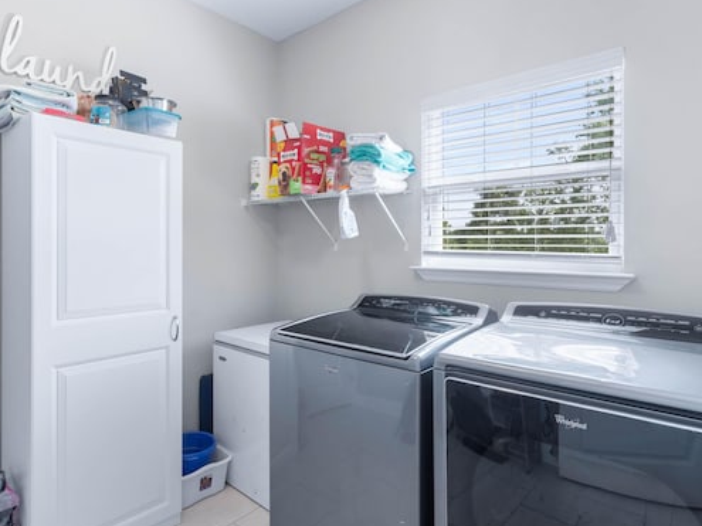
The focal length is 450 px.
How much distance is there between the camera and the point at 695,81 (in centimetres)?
166

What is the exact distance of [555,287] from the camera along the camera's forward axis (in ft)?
6.32

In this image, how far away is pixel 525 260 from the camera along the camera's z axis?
6.79ft

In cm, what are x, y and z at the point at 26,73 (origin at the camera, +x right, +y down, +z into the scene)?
(-142, -83, 186)

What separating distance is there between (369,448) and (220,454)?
132 cm

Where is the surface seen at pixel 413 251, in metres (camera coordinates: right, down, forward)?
(0.32, -0.06, 2.36)

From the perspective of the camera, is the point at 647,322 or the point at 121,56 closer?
the point at 647,322

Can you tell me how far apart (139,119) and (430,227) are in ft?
4.90

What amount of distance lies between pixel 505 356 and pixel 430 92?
1.49 metres

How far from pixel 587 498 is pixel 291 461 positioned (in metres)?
1.01

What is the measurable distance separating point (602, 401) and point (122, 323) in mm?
1738

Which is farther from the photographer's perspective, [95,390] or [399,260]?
[399,260]

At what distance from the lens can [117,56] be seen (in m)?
2.19

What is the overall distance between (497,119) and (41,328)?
2124mm

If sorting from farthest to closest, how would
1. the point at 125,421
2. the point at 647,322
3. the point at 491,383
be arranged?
the point at 125,421
the point at 647,322
the point at 491,383

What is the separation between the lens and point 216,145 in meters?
2.64

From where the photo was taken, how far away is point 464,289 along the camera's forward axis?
219cm

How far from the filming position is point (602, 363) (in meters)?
1.25

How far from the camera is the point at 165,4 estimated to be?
2.38 meters

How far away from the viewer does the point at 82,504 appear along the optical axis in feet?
5.60

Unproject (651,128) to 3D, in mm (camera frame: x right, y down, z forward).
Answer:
(1104, -497, 1748)

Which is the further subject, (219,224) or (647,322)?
(219,224)

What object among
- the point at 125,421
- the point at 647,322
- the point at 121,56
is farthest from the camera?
the point at 121,56
